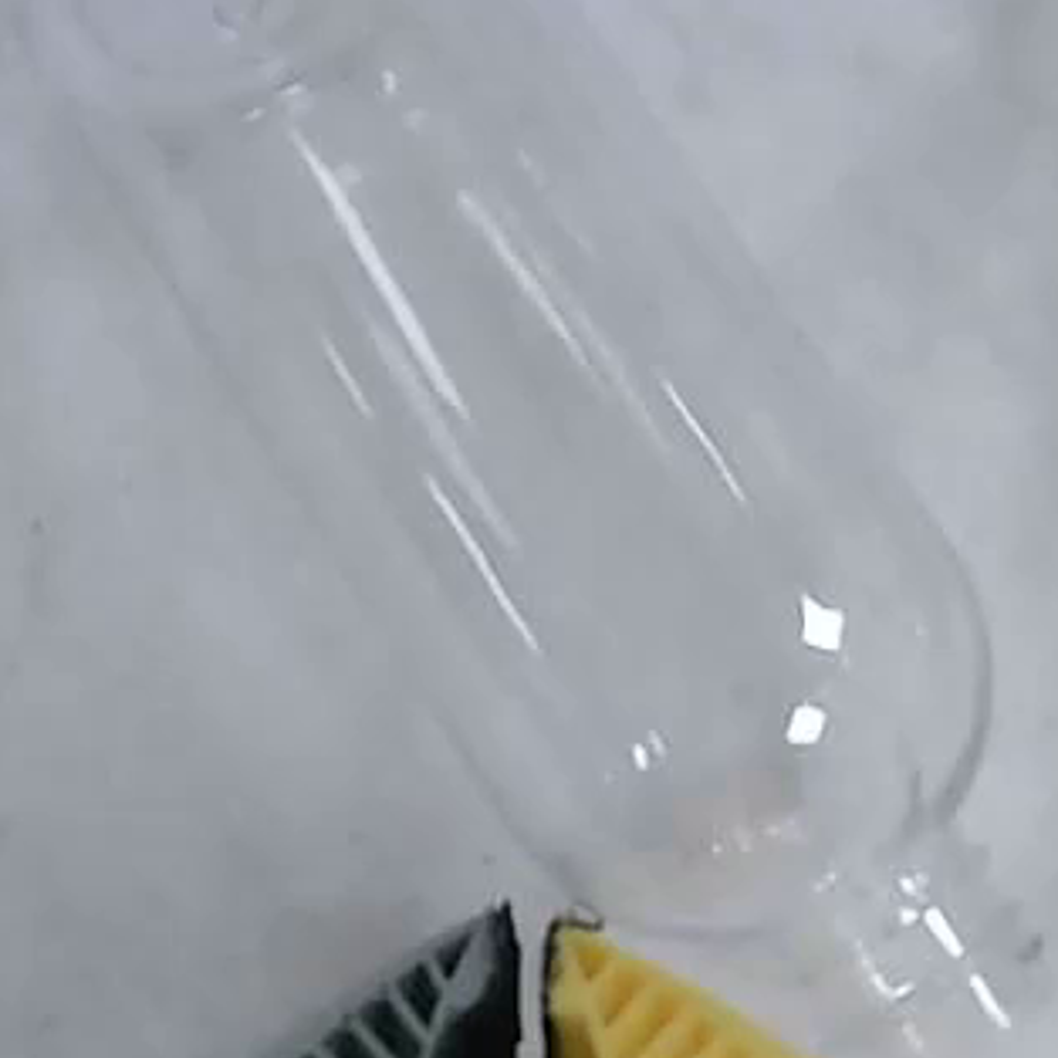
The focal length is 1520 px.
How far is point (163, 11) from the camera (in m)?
0.177
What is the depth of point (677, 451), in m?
0.174
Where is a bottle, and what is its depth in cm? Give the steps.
Position in the image: (681, 620)
Edges: (352, 578), (768, 301)
Span in the image = √((768 − 352)² + (578 − 301)²) = 500 px
Actual span ≈ 5.8 cm
Distance = focal length × actual span / span in the image = 1520 × 5.8 / 500 = 17.6 cm
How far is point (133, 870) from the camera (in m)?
0.165
